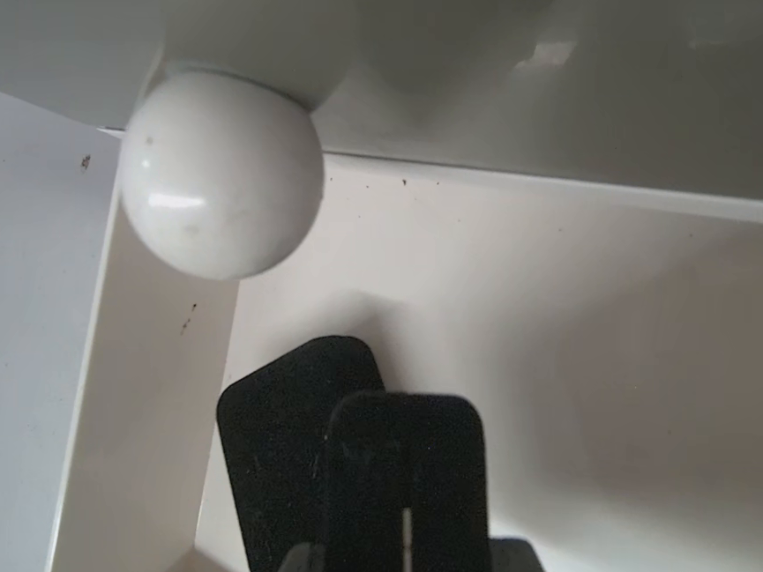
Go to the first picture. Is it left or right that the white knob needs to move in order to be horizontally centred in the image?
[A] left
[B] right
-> B
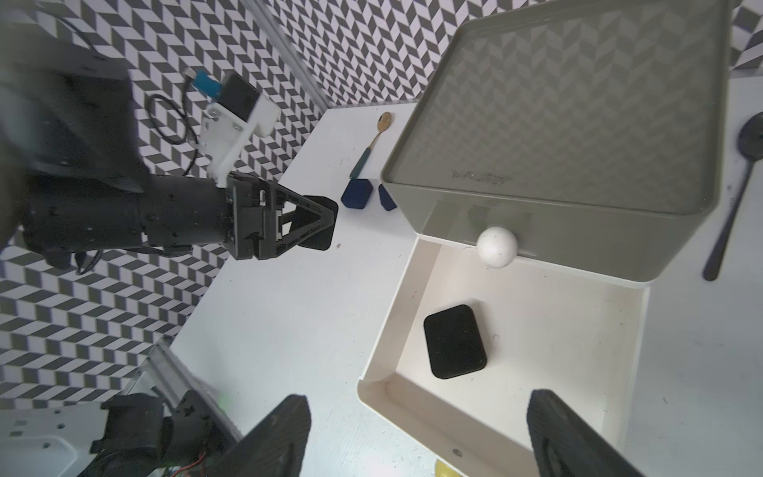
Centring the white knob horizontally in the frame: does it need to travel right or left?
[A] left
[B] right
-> A
